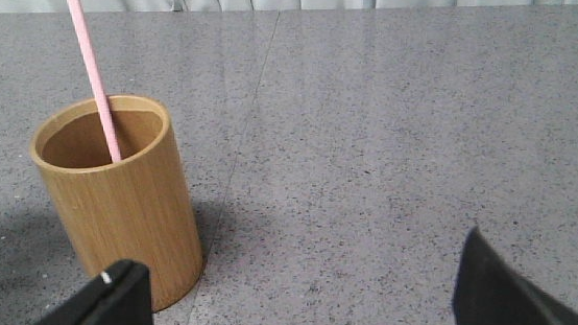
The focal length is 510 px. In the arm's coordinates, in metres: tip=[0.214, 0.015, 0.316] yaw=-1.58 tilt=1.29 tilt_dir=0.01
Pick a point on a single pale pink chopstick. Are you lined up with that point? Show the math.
Single pale pink chopstick: at (91, 61)
Where the gripper would land, going straight down: below the image
Gap right in the image ≈ -0.132 m
Gap up in the image ≈ 0.221 m
Image right, in the arm's axes = (cos(yaw), sin(yaw)) = (cos(-1.58), sin(-1.58)) = (-0.009, -1.000)
Image up, in the arm's axes = (-sin(yaw), cos(yaw)) = (1.000, -0.009)
Move = gap right × image right + gap up × image up = -0.132 × (-0.009, -1.000) + 0.221 × (1.000, -0.009) = (0.222, 0.130) m
New position = tip + move = (0.214, 0.015) + (0.222, 0.130) = (0.436, 0.145) m
Length of the move = √(0.222² + 0.130²) = 0.257 m
Lined up (within 0.02 m)? 0.257 ≥ 0.02, so no
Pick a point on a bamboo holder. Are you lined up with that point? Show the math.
Bamboo holder: at (120, 201)
Where the gripper would land, going straight down: below the image
Gap right in the image ≈ -0.110 m
Gap up in the image ≈ 0.147 m
Image right, in the arm's axes = (cos(yaw), sin(yaw)) = (cos(-1.58), sin(-1.58)) = (-0.009, -1.000)
Image up, in the arm's axes = (-sin(yaw), cos(yaw)) = (1.000, -0.009)
Move = gap right × image right + gap up × image up = -0.110 × (-0.009, -1.000) + 0.147 × (1.000, -0.009) = (0.148, 0.109) m
New position = tip + move = (0.214, 0.015) + (0.148, 0.109) = (0.362, 0.124) m
Length of the move = √(0.148² + 0.109²) = 0.184 m
Lined up (within 0.02 m)? 0.184 ≥ 0.02, so no
